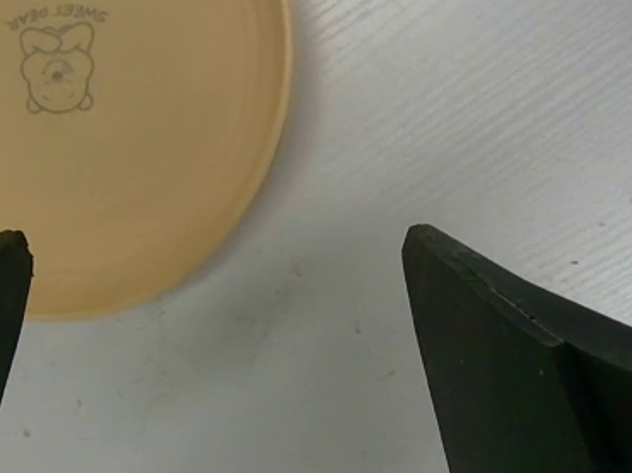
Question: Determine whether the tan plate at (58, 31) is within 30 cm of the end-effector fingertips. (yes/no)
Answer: Yes.

